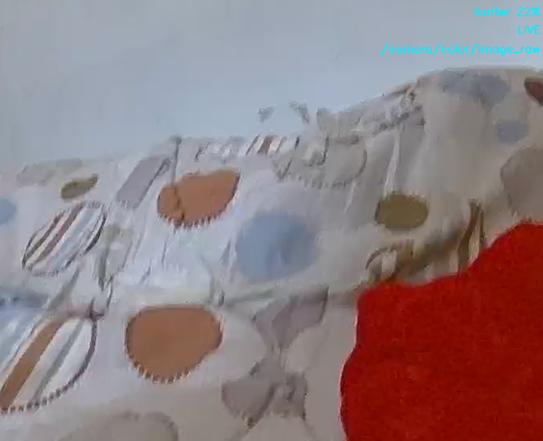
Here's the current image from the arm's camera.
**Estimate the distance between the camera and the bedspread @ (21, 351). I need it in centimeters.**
28.3

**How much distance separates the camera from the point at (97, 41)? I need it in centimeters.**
129.8

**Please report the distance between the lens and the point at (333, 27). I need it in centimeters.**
121.1

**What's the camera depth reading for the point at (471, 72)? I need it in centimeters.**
48.1

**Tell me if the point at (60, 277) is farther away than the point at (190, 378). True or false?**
true

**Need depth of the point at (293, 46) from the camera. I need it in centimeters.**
123.3

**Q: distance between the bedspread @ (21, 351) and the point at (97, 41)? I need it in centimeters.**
115.9

